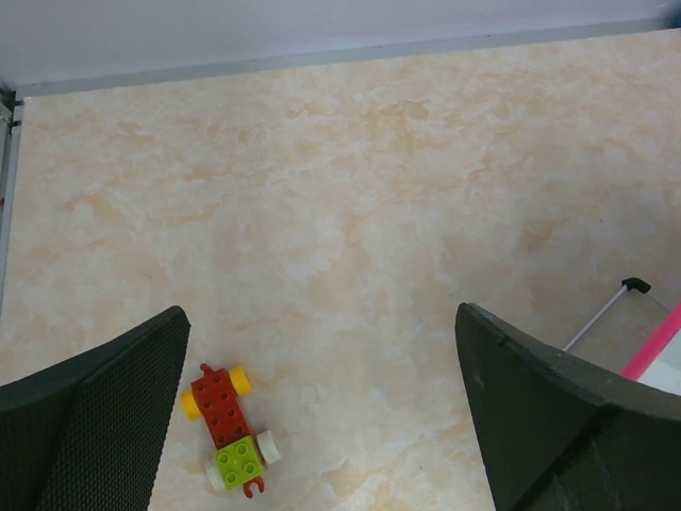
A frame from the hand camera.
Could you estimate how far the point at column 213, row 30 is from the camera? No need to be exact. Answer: ~53 cm
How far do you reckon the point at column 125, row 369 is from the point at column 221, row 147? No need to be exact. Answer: ~45 cm
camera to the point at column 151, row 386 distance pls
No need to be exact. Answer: ~11 cm
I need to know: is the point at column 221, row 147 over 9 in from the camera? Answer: yes
